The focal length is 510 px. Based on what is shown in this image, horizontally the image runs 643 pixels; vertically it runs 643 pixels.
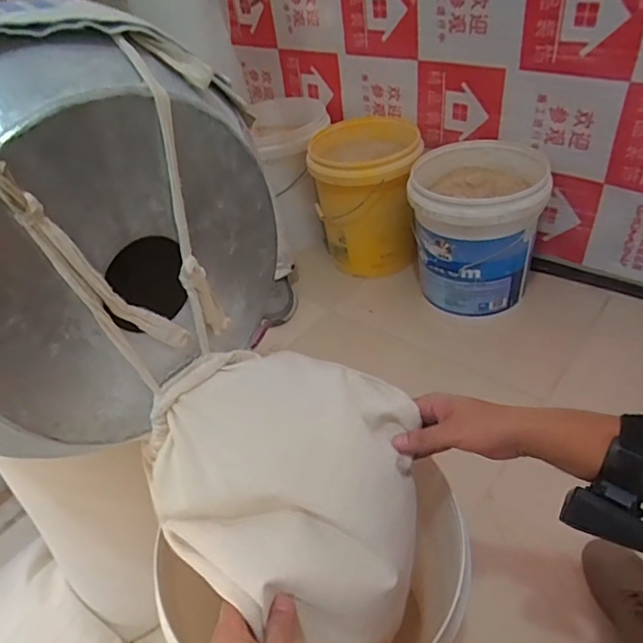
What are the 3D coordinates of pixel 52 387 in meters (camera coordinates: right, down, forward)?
(-0.204, 0.050, 0.386)

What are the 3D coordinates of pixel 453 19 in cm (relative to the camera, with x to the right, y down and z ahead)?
(33.1, -75.4, 127.2)

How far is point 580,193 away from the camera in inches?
50.07

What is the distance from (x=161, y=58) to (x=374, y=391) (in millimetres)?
334

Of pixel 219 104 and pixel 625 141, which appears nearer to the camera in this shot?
pixel 219 104

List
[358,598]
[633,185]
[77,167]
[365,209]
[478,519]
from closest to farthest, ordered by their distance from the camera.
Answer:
[77,167], [358,598], [478,519], [633,185], [365,209]

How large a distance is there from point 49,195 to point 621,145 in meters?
1.222

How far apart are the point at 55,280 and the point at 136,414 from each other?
15.0 cm

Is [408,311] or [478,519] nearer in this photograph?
[478,519]

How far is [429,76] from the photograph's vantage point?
4.504ft

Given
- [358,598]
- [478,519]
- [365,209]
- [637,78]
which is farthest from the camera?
[365,209]

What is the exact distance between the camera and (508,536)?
0.896m

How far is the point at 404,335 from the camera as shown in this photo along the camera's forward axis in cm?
131.4

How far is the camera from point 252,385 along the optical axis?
47.0 centimetres

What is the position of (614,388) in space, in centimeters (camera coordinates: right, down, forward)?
(65.2, 15.0, 113.2)

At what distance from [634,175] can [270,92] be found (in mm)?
1168

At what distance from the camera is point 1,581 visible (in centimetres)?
82.0

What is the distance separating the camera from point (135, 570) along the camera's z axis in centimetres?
70.1

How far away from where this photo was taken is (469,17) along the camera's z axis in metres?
1.229

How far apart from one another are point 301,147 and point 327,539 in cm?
124.4

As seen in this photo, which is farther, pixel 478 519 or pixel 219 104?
pixel 478 519

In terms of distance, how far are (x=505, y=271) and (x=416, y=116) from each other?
0.558m

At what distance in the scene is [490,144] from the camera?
129.3cm
